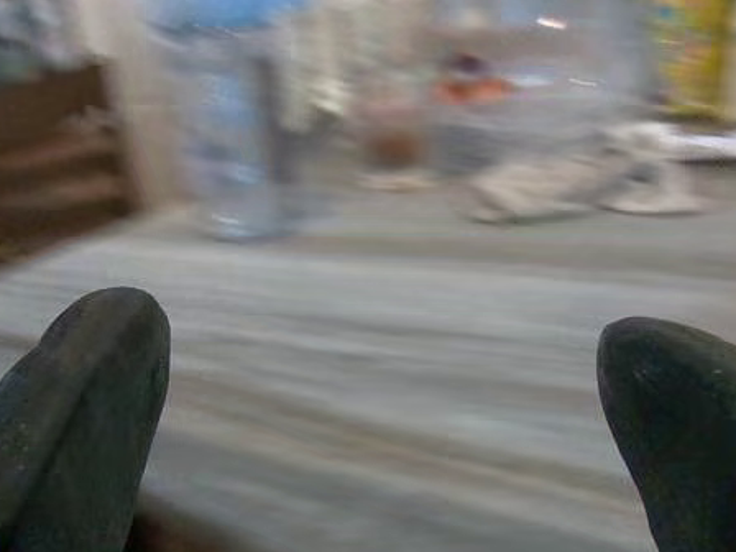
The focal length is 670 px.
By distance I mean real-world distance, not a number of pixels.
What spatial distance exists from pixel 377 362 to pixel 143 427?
0.221 metres

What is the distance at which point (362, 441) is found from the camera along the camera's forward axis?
0.255 m

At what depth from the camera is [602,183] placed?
48.2cm

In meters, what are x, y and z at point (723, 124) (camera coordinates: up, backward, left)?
(0.138, -0.621, -0.324)

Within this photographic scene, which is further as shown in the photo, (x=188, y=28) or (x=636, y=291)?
(x=188, y=28)

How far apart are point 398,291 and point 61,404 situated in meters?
0.316

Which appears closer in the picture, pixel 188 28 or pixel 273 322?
pixel 273 322

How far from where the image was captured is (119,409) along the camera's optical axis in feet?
0.260

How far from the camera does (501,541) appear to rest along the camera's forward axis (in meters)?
0.202

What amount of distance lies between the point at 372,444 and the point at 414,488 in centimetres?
3.0

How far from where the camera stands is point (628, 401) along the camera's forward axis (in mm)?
96

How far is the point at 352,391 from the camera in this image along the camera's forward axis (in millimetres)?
287

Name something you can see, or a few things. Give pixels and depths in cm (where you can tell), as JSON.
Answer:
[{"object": "rag", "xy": [582, 181], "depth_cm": 48.4}, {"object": "water bottle", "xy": [222, 91]}]

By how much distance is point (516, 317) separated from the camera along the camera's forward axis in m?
0.331

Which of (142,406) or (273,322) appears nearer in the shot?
(142,406)

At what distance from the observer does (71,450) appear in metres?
0.066

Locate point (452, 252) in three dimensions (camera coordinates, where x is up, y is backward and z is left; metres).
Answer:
(0.015, -0.429, -0.053)
